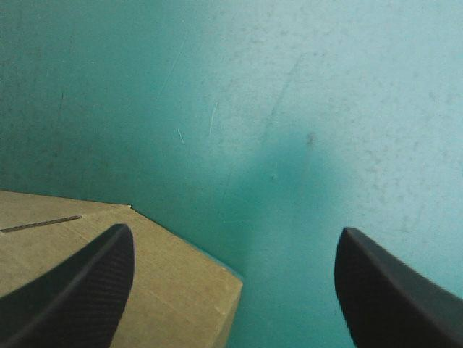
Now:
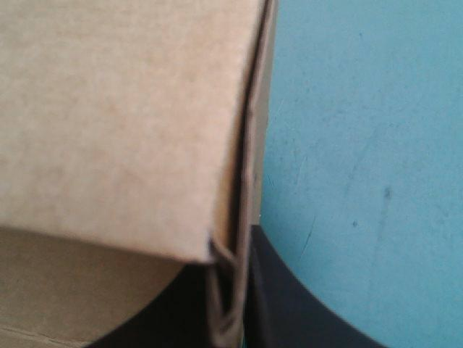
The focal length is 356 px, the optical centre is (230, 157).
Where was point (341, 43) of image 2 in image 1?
out of view
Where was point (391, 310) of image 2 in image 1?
[313, 267]
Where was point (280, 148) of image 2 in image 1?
[187, 95]
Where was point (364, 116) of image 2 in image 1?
[284, 45]
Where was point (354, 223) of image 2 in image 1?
[274, 177]
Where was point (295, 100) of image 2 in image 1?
[201, 31]
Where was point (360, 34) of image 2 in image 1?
out of view
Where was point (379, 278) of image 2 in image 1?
[300, 235]
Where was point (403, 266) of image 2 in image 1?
[326, 221]
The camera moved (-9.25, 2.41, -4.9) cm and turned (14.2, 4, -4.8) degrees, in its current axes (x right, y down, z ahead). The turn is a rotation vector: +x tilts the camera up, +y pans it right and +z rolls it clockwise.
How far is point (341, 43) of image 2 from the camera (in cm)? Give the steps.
Same point in image 1: out of view, so can't triangulate
Depth ≈ 32.4 cm
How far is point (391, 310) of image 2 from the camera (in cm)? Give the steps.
Same point in image 1: (313, 267)
Lens distortion: small
With the camera's turn undone = (313, 267) rotated by (-14.2, -4, 4.8) degrees = (281, 378)
Shift in x = 281 − 391 = -110 px
Pixels from centre = 281 − 230 = 51 px
Depth = (focal length × move right − pixels from centre × move ahead) / shift = (356 × (-9.25) − 51 × (-4.9)) / (-110) = (-3293 − (-249.9)) / (-110) = -3043.1 / (-110) = 27.7 cm
